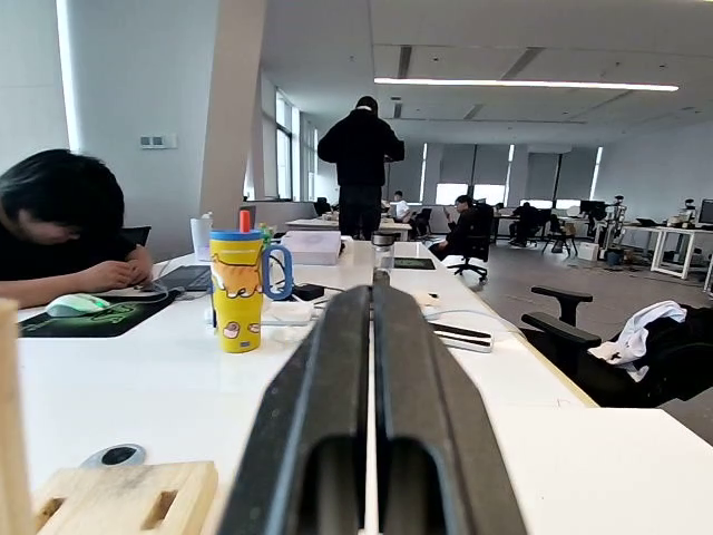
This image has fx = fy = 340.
Check which of pixel x=12, y=194 and pixel x=226, y=297 is farther from the camera. pixel x=12, y=194
Checking: how far is pixel x=421, y=353 from my camera right now? Don't use digits. seven centimetres
Estimate depth: pixel x=9, y=284. Don't use digits. seventy-seven centimetres
Work out how far pixel x=236, y=310 is from the camera's viewpoint. Don't use digits. fifty-seven centimetres
Check whether the distance from the camera to pixel x=144, y=321 exceeds 120 centimetres. no
If I'm looking through this camera, how far away is pixel x=234, y=314? Don't use digits. fifty-seven centimetres
What's the 3D distance pixel x=236, y=310 to pixel x=234, y=314? Don't use digits. one centimetre
distance from pixel x=421, y=353 to pixel x=144, y=321? Don't use digits. eighty-two centimetres
